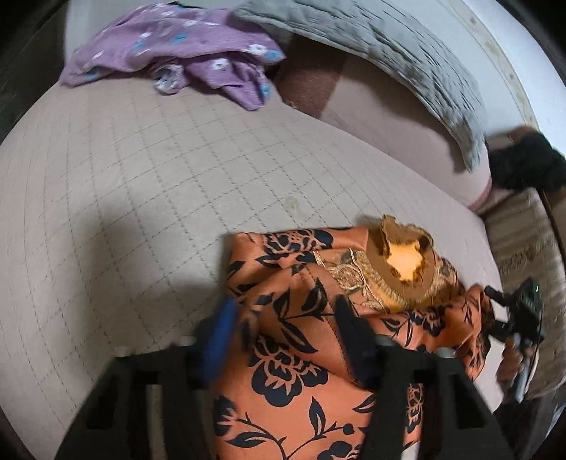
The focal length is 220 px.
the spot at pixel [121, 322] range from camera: 12 centimeters
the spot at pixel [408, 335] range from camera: 17 centimeters
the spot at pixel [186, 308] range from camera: 15 centimeters
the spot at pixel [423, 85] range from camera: 24 centimeters
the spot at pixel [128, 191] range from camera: 16 centimeters
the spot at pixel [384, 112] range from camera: 35 centimeters
